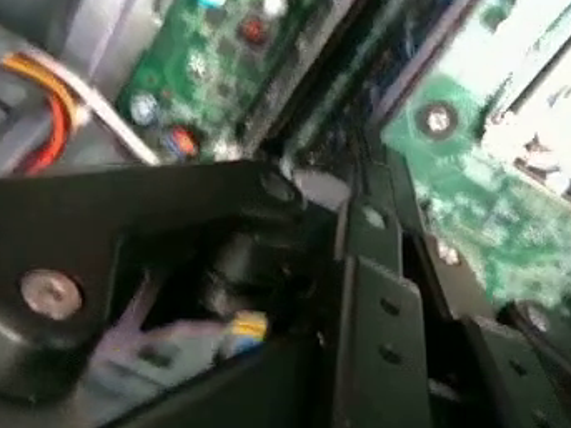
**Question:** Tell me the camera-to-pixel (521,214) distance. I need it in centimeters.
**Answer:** 20.3 cm.

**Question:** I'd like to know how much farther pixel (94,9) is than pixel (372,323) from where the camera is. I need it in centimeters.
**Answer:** 9.8 cm.

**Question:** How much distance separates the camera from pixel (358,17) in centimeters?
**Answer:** 17.0 cm.

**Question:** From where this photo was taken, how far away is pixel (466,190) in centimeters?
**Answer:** 20.1 cm.

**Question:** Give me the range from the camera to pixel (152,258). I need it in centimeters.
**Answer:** 10.1 cm.

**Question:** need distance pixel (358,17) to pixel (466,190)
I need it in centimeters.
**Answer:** 6.5 cm.

